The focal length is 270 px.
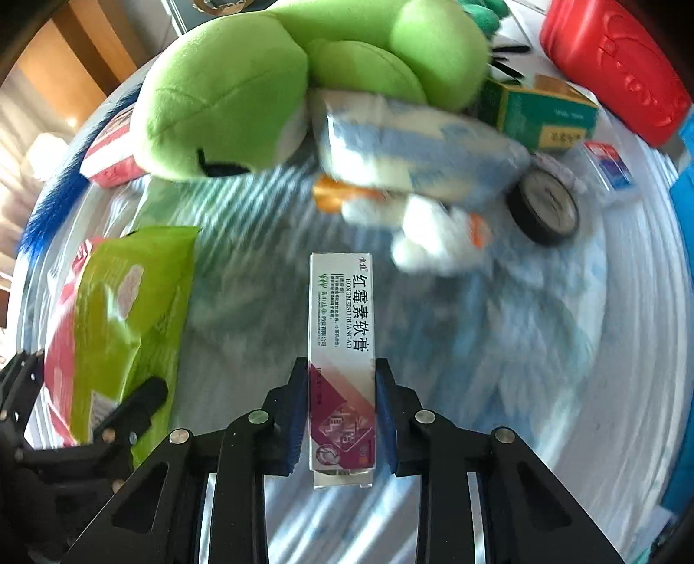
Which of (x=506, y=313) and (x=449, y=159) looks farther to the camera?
(x=506, y=313)

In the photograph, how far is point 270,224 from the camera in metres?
0.147

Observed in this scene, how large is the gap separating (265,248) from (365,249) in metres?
0.055

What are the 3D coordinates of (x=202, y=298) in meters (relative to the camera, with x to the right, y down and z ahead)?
(-0.081, 0.002, 0.140)

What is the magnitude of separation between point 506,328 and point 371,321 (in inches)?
3.04

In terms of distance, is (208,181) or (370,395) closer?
(370,395)

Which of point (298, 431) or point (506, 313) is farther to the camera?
point (506, 313)

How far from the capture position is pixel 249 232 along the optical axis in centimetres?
14.7

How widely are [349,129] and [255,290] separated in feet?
0.305

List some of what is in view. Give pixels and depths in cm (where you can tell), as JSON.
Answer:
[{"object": "packet", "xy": [126, 313]}, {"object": "small white toy", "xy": [434, 234], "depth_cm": 11.5}]

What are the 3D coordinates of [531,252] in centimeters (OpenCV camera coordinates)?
(11.6, -2.5, 13.3)

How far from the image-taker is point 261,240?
0.145 meters

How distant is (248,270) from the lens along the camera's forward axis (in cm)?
14.1

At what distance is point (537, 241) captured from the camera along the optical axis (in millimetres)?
134

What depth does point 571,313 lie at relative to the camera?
12.1 cm

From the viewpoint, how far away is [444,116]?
0.314 feet

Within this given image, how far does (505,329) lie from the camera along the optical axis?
124mm

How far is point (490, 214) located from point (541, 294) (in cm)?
5.8
